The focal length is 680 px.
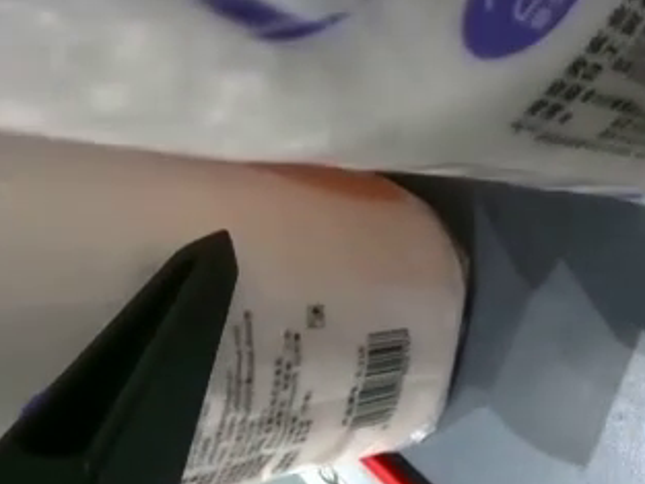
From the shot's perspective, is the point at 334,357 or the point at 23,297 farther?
the point at 334,357

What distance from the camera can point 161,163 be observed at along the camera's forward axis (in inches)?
5.53

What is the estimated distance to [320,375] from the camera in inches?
5.78

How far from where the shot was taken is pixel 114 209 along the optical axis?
125 millimetres

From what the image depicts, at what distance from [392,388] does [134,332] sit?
0.08 metres

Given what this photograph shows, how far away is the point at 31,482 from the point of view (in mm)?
79

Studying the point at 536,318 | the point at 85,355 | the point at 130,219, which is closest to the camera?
the point at 85,355

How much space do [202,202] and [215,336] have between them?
3.0 cm

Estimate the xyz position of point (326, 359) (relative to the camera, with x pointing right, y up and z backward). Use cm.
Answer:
(0.1, -2.6, -14.7)

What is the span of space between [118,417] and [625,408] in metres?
0.11

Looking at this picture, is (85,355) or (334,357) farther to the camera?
(334,357)

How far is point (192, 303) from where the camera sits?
0.11 metres

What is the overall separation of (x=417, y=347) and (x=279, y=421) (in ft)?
0.14

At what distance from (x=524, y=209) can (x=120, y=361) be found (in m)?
0.11

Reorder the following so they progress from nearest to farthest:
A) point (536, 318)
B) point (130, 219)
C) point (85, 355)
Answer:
1. point (85, 355)
2. point (130, 219)
3. point (536, 318)

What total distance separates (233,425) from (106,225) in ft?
0.15

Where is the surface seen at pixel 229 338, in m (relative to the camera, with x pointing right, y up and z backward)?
(-0.017, -0.018, -0.130)

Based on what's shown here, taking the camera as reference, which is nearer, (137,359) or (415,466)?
(137,359)

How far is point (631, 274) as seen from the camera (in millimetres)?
143

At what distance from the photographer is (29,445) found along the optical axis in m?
0.09

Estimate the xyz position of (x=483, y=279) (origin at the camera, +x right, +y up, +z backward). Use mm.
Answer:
(43, -10, -178)

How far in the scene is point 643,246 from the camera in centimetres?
14.0

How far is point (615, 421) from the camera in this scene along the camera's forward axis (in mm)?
149
